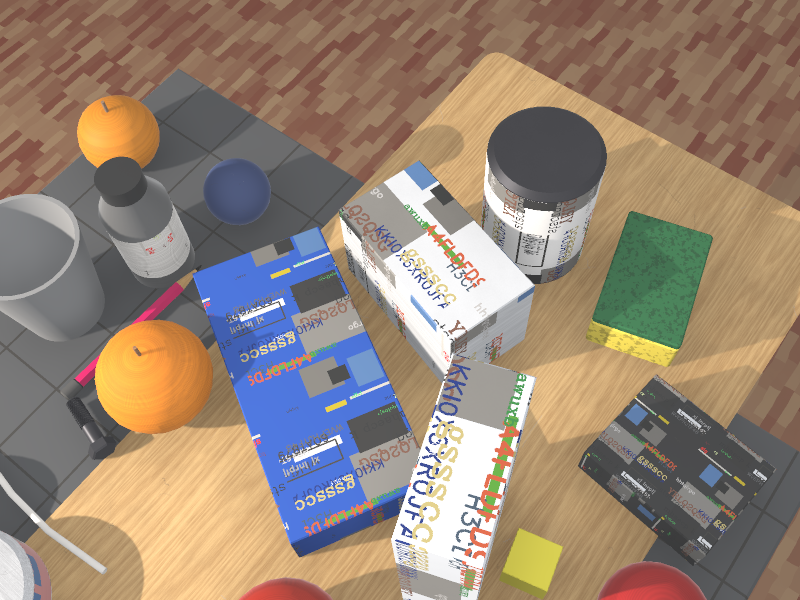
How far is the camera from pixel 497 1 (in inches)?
71.74

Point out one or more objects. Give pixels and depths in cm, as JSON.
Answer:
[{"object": "can", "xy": [542, 188], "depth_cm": 53.0}, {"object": "cube", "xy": [531, 563], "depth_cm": 50.8}]

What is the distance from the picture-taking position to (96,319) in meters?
0.622

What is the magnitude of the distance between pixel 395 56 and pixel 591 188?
130.3 centimetres

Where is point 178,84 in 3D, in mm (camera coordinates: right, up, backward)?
(-183, 178, -726)

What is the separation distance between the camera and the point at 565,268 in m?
0.613

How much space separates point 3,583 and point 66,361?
0.524ft

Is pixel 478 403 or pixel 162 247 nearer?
pixel 478 403

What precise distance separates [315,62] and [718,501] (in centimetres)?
142.3

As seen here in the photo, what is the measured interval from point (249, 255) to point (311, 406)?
4.72 inches

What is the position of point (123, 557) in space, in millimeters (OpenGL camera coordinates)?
(-171, -159, -546)

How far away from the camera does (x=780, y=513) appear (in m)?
0.545

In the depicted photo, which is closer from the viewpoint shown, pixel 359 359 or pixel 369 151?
pixel 359 359

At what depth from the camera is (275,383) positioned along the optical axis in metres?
0.555

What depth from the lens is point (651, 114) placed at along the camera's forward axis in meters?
1.670

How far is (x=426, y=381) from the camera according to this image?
593mm

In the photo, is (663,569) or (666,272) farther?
(666,272)

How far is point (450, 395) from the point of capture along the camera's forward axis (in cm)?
39.5
